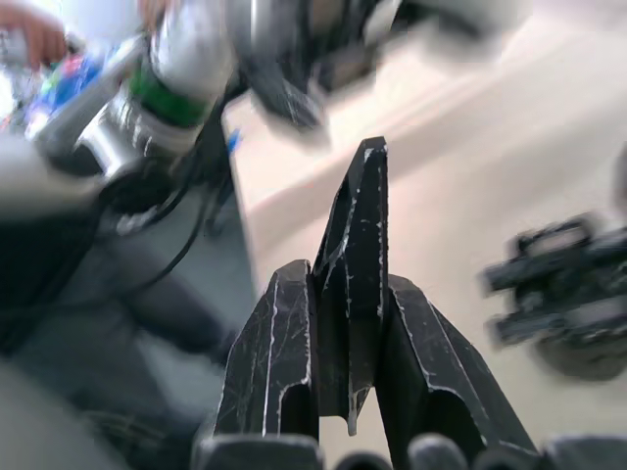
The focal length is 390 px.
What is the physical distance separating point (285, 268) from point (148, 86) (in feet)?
0.772

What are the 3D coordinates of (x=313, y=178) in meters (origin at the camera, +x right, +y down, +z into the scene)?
(-0.002, -0.058, 0.396)

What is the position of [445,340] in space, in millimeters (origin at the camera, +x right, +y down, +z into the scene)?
(22, 18, 65)

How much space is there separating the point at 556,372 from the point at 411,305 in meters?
0.170

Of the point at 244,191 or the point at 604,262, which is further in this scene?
the point at 244,191

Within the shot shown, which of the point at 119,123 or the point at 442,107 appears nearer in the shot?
the point at 119,123

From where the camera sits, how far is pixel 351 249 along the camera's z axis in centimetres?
6.9

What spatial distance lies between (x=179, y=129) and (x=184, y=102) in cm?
2.3

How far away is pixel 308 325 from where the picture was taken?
2.53 inches

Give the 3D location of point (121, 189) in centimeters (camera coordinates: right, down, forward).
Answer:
(-14.5, -3.4, 28.6)

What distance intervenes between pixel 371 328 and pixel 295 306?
0.014m

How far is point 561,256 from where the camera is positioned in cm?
15.9

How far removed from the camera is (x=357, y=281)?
6.9 centimetres

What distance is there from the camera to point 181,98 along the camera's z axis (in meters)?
0.264

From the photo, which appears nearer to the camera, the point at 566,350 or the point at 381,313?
the point at 381,313

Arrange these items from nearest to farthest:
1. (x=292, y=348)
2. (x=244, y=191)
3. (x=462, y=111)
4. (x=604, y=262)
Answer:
(x=292, y=348) < (x=604, y=262) < (x=462, y=111) < (x=244, y=191)

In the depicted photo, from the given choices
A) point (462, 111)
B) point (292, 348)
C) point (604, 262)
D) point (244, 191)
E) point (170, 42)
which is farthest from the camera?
point (244, 191)

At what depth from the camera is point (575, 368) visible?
0.190 meters

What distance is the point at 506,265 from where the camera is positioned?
0.169m

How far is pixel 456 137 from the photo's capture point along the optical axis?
0.334 metres

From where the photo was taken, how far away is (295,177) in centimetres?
41.0

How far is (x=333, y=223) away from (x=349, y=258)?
0.038 feet

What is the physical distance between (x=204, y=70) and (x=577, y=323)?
0.809 ft
